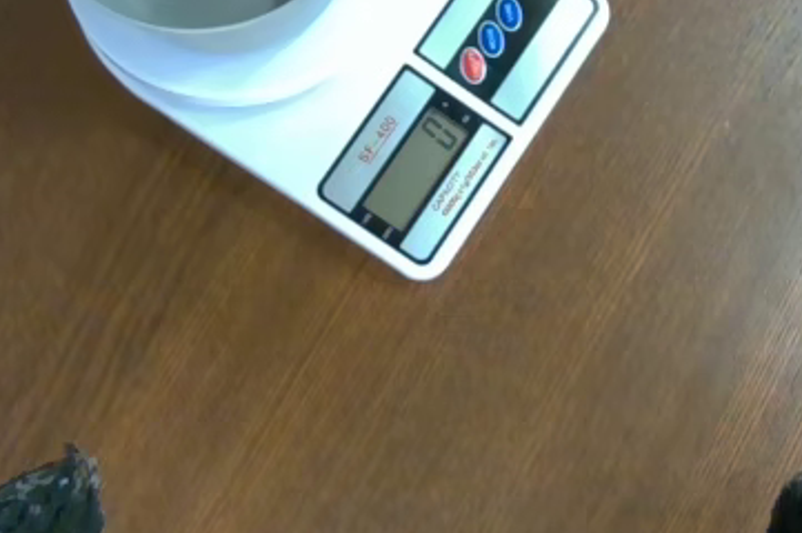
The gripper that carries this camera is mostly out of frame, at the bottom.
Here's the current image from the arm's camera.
Compute the depth of the scale at <378, 116> in camera coordinates. [m] Use a full sentence.

Seen from the camera, the scale at <378, 116> lies at a depth of 0.304 metres.

Camera view: the scale at <378, 116> left or right of the gripper? Use a full sentence.

To grasp the scale at <378, 116>, the jaws have to slide left.

